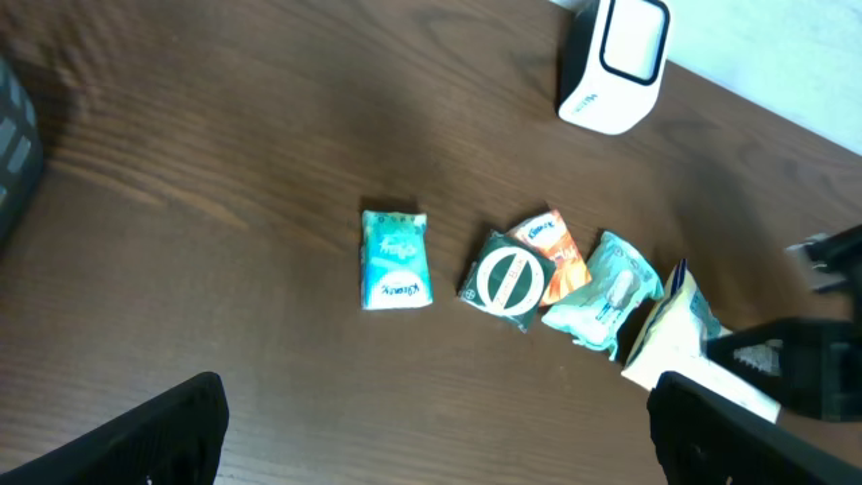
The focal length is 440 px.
Q1. Hey, how would you shift the packet near <396, 278> so it ends up where the snack bag near <587, 315> is? Use the camera's left/right, up/down and forward/back.
a. 161 millimeters right, 37 millimeters up, 49 millimeters forward
b. 161 millimeters left, 37 millimeters up, 49 millimeters forward
c. 161 millimeters left, 37 millimeters down, 49 millimeters forward
d. 161 millimeters right, 37 millimeters down, 49 millimeters forward
A1. d

Q2. Considering the gripper fingers open to 20 millimeters, is the packet narrow enough to fit between them?
a. Yes
b. No
A2. b

